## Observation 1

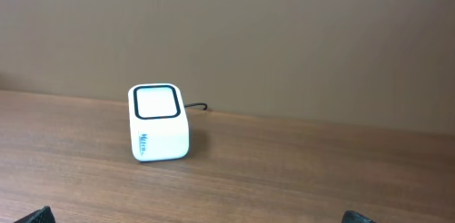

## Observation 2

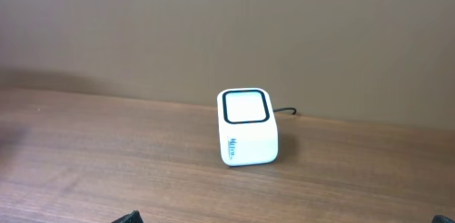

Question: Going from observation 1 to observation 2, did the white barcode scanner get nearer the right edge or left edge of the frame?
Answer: Right edge

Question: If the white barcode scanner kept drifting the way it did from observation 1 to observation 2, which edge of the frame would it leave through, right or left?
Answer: Right

